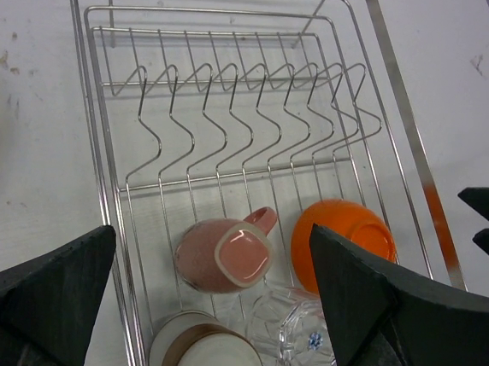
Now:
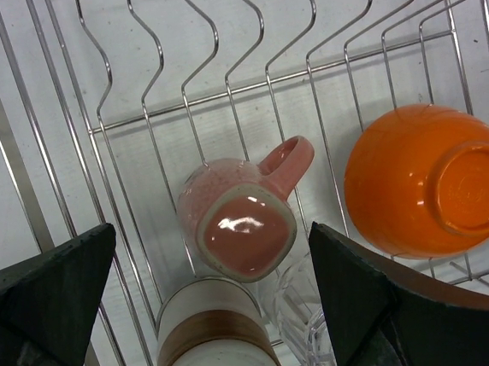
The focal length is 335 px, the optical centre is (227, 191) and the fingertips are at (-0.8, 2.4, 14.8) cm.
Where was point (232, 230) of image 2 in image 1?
[237, 250]
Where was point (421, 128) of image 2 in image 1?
[338, 210]
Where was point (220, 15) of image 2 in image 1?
[227, 128]
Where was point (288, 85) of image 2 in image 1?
[253, 178]
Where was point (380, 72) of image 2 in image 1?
[311, 178]
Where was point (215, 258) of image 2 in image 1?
[226, 268]
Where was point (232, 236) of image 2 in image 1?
[237, 254]
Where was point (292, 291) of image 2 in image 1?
[261, 314]
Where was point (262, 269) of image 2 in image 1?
[253, 279]
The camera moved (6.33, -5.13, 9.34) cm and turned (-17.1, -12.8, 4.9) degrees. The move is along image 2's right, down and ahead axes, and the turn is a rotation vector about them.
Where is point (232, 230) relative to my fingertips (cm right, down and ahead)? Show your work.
In image 1: (237, 250)
Lens distortion: small
With the camera's turn undone = (237, 250) rotated by (17.1, 12.8, -4.9) degrees = (315, 145)
Shift in y = 145 - 230 = -85 px
Pixels from centre = 145 - 191 = -46 px
Depth = (focal length * move down - pixels from centre * move ahead) / shift = (335 * (-5.13) - (-46) * 9.34) / (-85) = (-1718.55 - (-429.64)) / (-85) = -1288.91 / (-85) = 15.2 cm
Right of the camera = (x - centre x) * depth / focal length = (232 - 227) * 15.2 / 335 = 0.2 cm
Down from the camera = (y - centre y) * depth / focal length = (230 - 191) * 15.2 / 335 = 1.8 cm
From the fingertips = (right, down, depth) - fingertips = (0.2, 1.8, 15.2) - (-0.8, 2.4, 14.8) = (1.0, -0.6, 0.4) cm
Would the fingertips close on that exact spot? maybe
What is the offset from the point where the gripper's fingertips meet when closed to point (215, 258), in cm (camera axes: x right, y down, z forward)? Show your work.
In image 1: (226, 268)
Lens distortion: small
With the camera's turn undone = (226, 268) rotated by (17.1, 12.8, -4.9) degrees = (304, 164)
Shift in y = 164 - 258 = -94 px
Pixels from centre = 164 - 191 = -27 px
Depth = (focal length * move down - pixels from centre * move ahead) / shift = (335 * (-5.13) - (-27) * 9.34) / (-94) = (-1718.55 - (-252.18)) / (-94) = -1466.37 / (-94) = 15.6 cm
Right of the camera = (x - centre x) * depth / focal length = (215 - 227) * 15.6 / 335 = -0.6 cm
Down from the camera = (y - centre y) * depth / focal length = (258 - 191) * 15.6 / 335 = 3.1 cm
From the fingertips = (right, down, depth) - fingertips = (-0.6, 3.1, 15.6) - (-0.8, 2.4, 14.8) = (0.2, 0.7, 0.8) cm
Would the fingertips close on that exact spot? maybe
